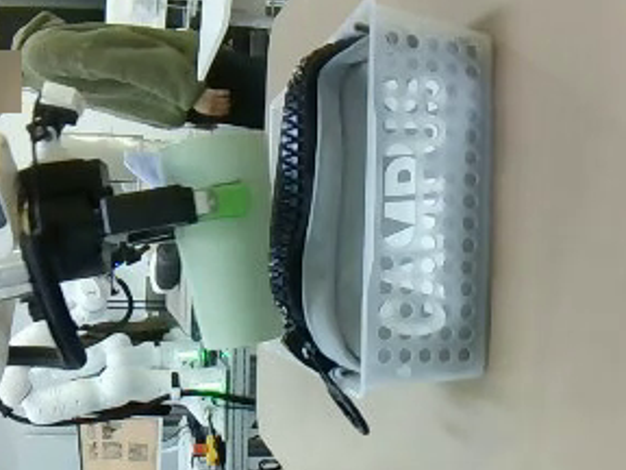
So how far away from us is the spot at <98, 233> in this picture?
57.2 cm
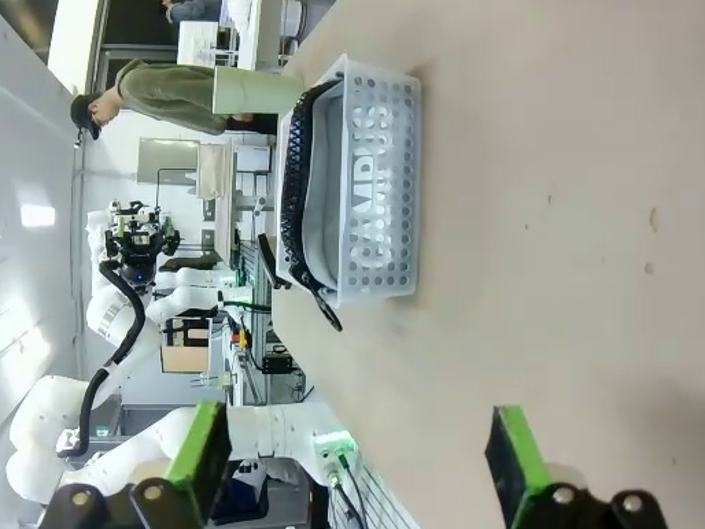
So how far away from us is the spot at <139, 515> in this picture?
8.4 cm
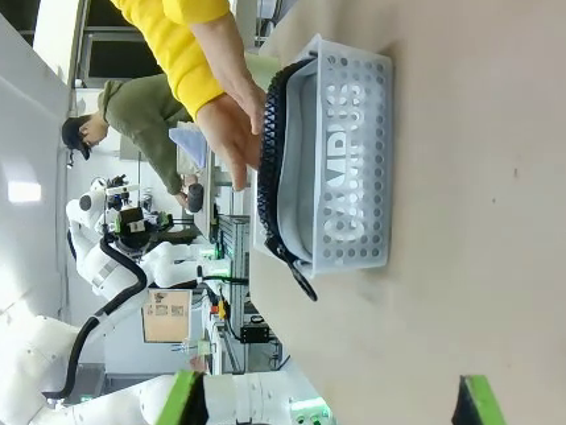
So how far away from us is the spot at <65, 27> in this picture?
435.4 cm
